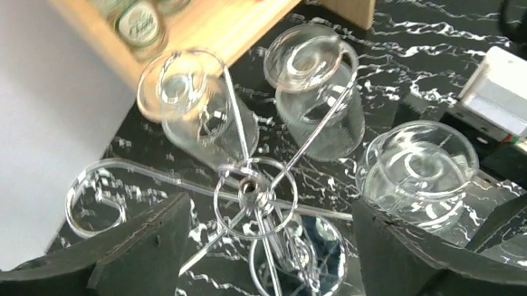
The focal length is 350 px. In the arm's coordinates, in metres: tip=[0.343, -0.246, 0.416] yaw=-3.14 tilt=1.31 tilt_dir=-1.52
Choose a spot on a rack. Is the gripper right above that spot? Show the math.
Rack: pixel (225, 19)
Going straight down, the gripper lands at: (321, 288)
Error right in the image ≈ -0.096 m
Error up in the image ≈ 0.301 m
Image right, in the arm's axes = (cos(yaw), sin(yaw)) = (cos(-3.14), sin(-3.14)) = (-1.000, -0.002)
Image up, in the arm's axes = (-sin(yaw), cos(yaw)) = (0.002, -1.000)
Move = error right × image right + error up × image up = -0.096 × (-1.000, -0.002) + 0.301 × (0.002, -1.000) = (0.097, -0.301) m
New position = tip + move = (0.343, -0.246) + (0.097, -0.301) = (0.440, -0.547) m
Distance to move = √(0.097² + (-0.301)²) = 0.316 m
Lined up (within 0.02 m)? 0.316 ≥ 0.02, so no
